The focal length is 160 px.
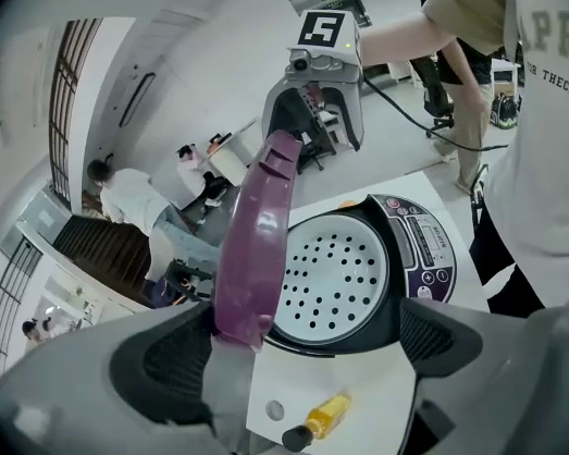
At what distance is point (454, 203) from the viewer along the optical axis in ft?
3.004

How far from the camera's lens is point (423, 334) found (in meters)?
0.059

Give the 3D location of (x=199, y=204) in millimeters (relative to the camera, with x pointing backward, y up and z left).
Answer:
(-3478, 508, 1900)

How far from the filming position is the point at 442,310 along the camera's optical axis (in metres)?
0.057

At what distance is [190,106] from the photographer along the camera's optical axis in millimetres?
2179

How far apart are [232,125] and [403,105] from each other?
3110 millimetres

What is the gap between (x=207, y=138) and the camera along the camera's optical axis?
2.633 metres

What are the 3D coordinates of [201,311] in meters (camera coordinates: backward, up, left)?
(-0.087, -0.049, 0.049)

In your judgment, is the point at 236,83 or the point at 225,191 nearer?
the point at 236,83

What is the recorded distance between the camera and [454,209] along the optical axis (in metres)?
0.896

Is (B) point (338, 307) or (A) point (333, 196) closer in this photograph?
(B) point (338, 307)

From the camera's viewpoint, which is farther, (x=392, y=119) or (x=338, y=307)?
(x=392, y=119)

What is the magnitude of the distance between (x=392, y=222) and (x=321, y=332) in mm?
205

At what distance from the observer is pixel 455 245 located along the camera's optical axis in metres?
0.279

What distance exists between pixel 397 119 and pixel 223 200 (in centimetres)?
327.7

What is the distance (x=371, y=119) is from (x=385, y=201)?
10.358ft

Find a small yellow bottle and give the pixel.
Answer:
(317, 421)

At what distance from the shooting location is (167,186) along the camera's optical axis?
3505mm

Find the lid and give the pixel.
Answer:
(254,243)
